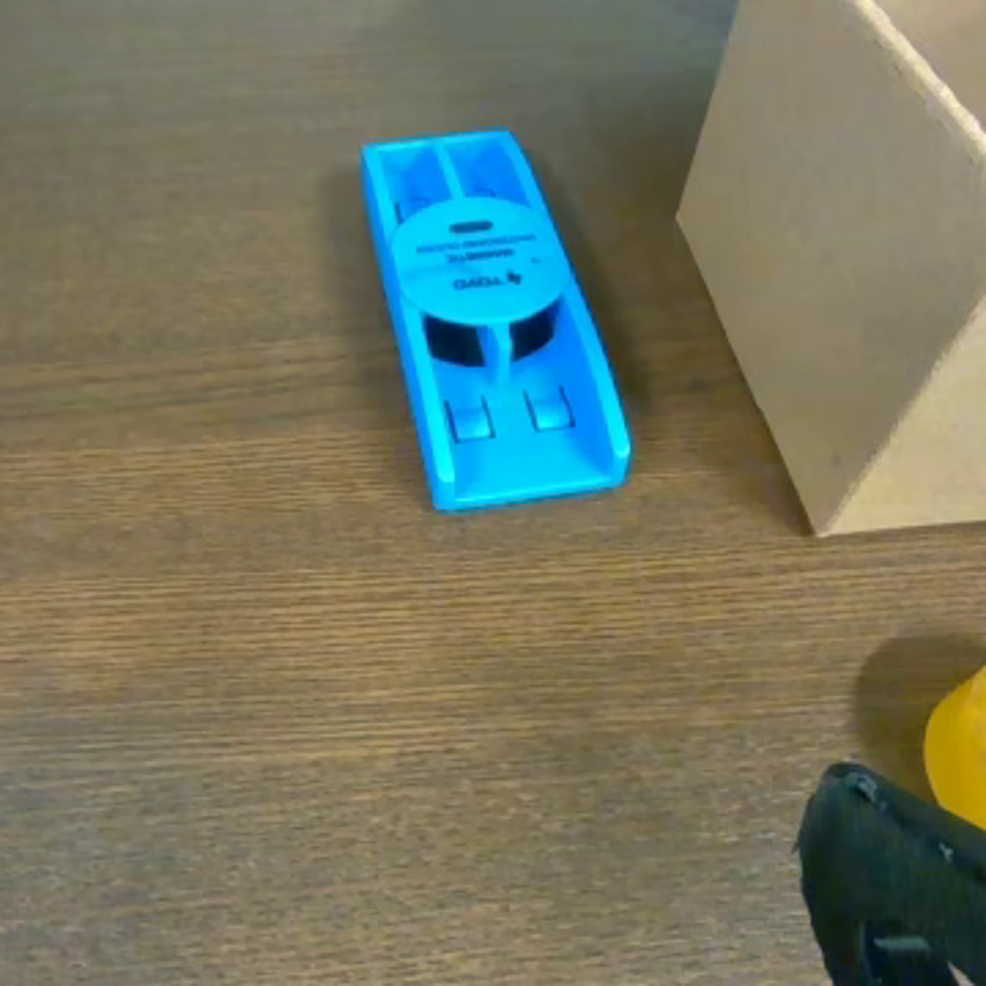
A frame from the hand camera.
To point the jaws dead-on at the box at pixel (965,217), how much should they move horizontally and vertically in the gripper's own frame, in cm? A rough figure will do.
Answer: It's 11 centimetres right and 5 centimetres up in the gripper's frame.
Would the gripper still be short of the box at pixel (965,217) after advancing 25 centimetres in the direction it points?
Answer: no
